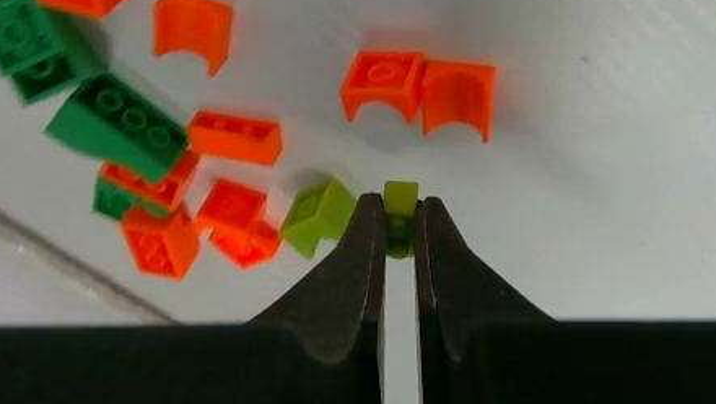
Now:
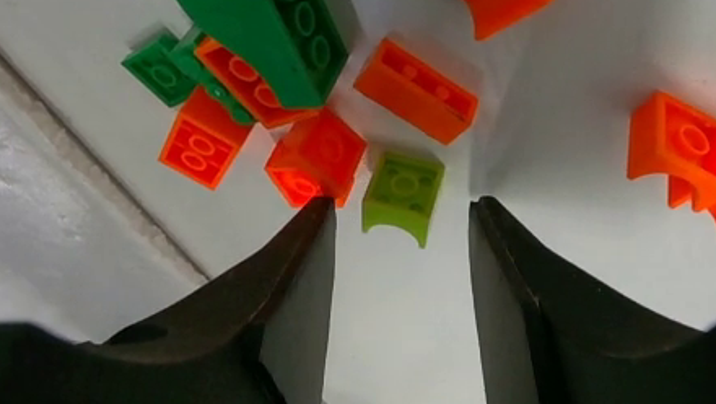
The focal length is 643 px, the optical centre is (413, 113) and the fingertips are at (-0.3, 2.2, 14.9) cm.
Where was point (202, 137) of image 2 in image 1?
[145, 238]
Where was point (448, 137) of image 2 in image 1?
[272, 160]
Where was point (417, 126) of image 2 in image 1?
[253, 161]
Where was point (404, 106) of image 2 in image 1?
[236, 151]
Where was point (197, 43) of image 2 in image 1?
[103, 169]
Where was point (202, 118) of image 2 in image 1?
[136, 222]
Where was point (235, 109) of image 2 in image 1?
[150, 207]
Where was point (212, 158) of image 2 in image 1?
[161, 252]
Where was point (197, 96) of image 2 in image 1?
[131, 209]
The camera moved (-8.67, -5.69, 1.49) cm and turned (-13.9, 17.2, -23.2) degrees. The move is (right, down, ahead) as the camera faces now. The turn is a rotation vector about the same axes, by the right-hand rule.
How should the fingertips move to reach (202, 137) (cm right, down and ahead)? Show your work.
Same point in image 1: (145, 238)
Lens distortion: small
Corrected for the turn = (145, 238) rotated by (13.9, -17.2, 23.2) degrees = (-122, -91)
Parallax in x = -122 - 202 = -324 px
Pixels from centre = -122 - 413 = -535 px
Depth = (focal length * move right - pixels from centre * move ahead) / parallax = (643 * (-8.67) - (-535) * 1.49) / (-324) = (-5574.81 - (-797.15)) / (-324) = -4777.66 / (-324) = 14.7 cm
Right of the camera = (x - centre x) * depth / focal length = (202 - 413) * 14.7 / 643 = -4.8 cm
Down from the camera = (y - centre y) * depth / focal length = (137 - 113) * 14.7 / 643 = 0.5 cm
Offset = (right, down, depth) - fingertips = (-4.8, 0.5, 14.7) - (-0.3, 2.2, 14.9) = (-4.5, -1.7, -0.2) cm
Is that point where the fingertips would close? maybe
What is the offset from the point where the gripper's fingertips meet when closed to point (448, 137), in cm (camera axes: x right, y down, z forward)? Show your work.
Same point in image 1: (272, 160)
Lens distortion: small
Corrected for the turn = (272, 160) rotated by (13.9, -17.2, 23.2) degrees = (72, -110)
Parallax in x = 72 - 448 = -376 px
Pixels from centre = 72 - 413 = -341 px
Depth = (focal length * move right - pixels from centre * move ahead) / parallax = (643 * (-8.67) - (-341) * 1.49) / (-376) = (-5574.81 - (-508.09)) / (-376) = -5066.72 / (-376) = 13.5 cm
Right of the camera = (x - centre x) * depth / focal length = (448 - 413) * 13.5 / 643 = 0.7 cm
Down from the camera = (y - centre y) * depth / focal length = (137 - 113) * 13.5 / 643 = 0.5 cm
Offset = (right, down, depth) - fingertips = (0.7, 0.5, 13.5) - (-0.3, 2.2, 14.9) = (1.0, -1.7, -1.4) cm
Is that point where the fingertips would close? no
